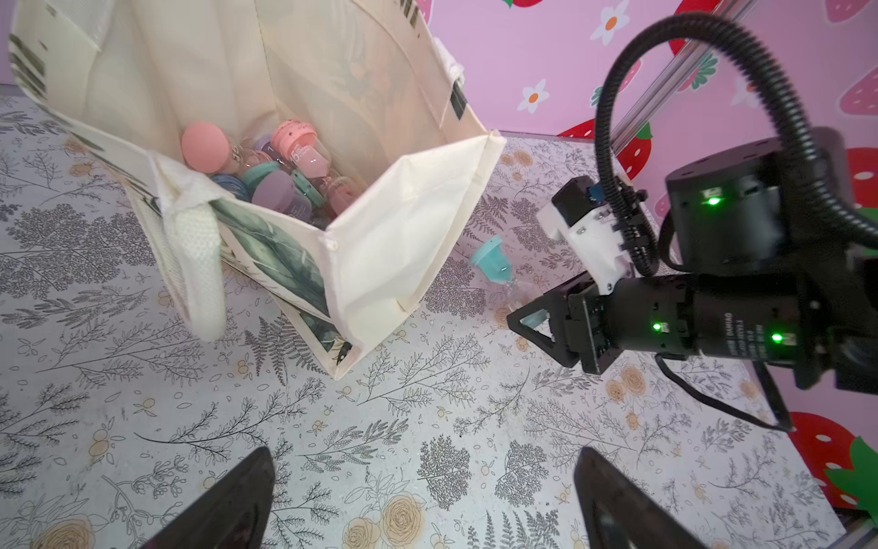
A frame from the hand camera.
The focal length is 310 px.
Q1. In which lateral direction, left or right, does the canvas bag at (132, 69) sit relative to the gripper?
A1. left

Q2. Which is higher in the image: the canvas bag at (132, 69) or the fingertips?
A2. the canvas bag at (132, 69)

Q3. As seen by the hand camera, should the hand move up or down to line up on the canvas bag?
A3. up

